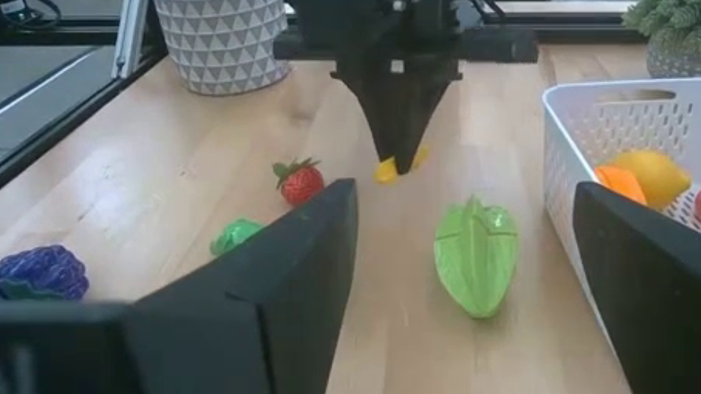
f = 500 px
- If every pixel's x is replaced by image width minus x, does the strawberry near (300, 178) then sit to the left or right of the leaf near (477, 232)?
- right
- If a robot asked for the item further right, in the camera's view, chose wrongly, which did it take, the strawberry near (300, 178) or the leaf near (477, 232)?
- the strawberry
